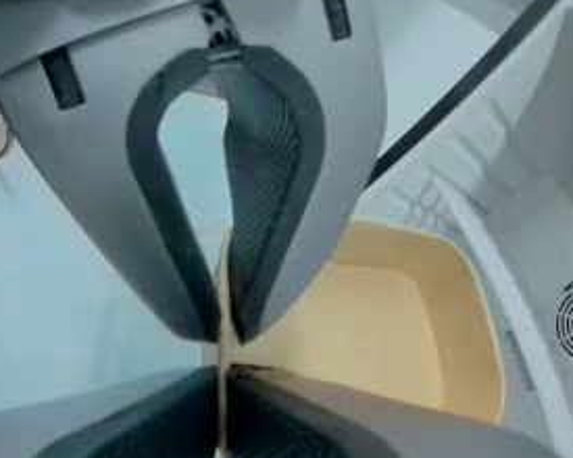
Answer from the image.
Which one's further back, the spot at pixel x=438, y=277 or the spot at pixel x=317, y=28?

the spot at pixel x=438, y=277

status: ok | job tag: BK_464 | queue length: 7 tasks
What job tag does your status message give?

BK_464

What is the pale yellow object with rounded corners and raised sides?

An open tray or bin

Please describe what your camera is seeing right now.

Two grey gripper fingers with dark, textured pads meet near the lower middle of the view, with a thin, pale tan edge between them. Behind them is an open, pale yellow container with rounded corners. A pale bluish surface is on the left, and grey-white plastic with ribs and a dark strip is on the right.

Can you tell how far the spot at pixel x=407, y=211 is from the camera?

13.5 inches

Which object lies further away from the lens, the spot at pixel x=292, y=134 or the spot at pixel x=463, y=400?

the spot at pixel x=463, y=400

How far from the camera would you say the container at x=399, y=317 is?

8.4 inches

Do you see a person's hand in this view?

No, there isn't one.

